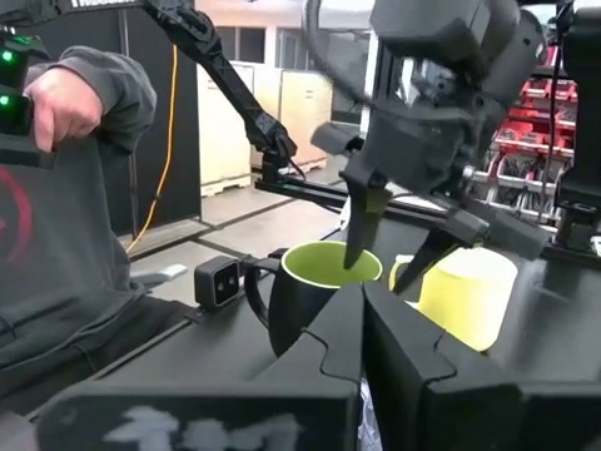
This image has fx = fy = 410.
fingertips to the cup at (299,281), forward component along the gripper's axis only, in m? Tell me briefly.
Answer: Roughly 0.178 m.
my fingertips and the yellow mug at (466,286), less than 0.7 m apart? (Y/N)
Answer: Y
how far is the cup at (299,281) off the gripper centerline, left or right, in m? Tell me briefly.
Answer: Approximately 0.027 m to the left.
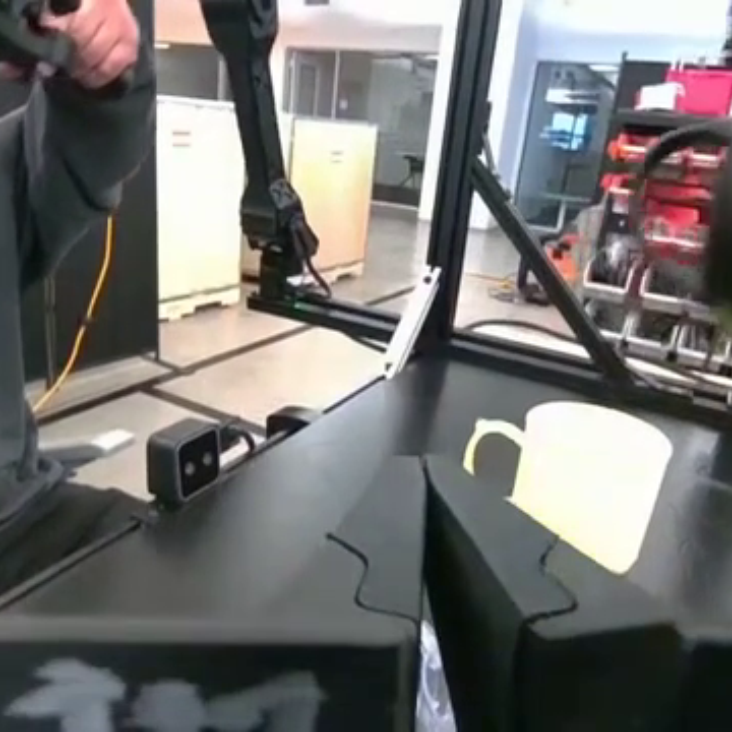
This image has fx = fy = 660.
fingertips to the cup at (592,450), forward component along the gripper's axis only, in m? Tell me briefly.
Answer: Roughly 0.242 m.
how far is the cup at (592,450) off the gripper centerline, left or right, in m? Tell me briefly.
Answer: Approximately 0.124 m to the right.
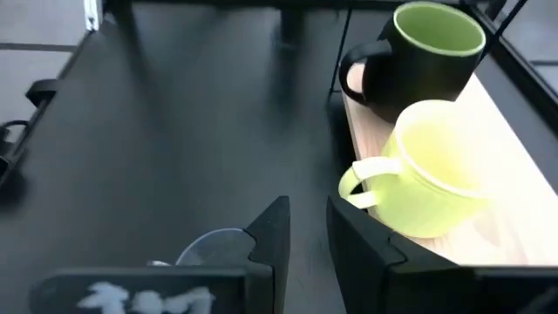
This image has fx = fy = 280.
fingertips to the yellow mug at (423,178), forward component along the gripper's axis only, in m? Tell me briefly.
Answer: Roughly 0.066 m.
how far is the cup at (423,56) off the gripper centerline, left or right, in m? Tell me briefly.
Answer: Approximately 0.109 m to the right.
